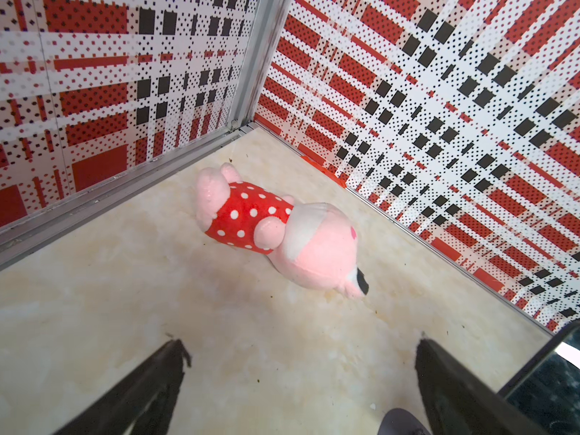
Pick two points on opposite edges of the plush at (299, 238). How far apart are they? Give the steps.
Real span ≈ 17.1 cm
Edge pixels: (196, 197), (356, 261)
Span in pixels = sqrt((356 - 196)^2 + (261 - 197)^2) = 172 px
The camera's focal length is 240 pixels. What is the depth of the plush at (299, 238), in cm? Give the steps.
Distance = focal length * real span / span in pixels = 240 * 17.1 / 172 = 23.9 cm
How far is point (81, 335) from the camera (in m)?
0.181
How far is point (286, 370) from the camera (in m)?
0.230
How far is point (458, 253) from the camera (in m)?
0.554
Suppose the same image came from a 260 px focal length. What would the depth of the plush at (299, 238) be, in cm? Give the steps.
Distance = focal length * real span / span in pixels = 260 * 17.1 / 172 = 25.8 cm
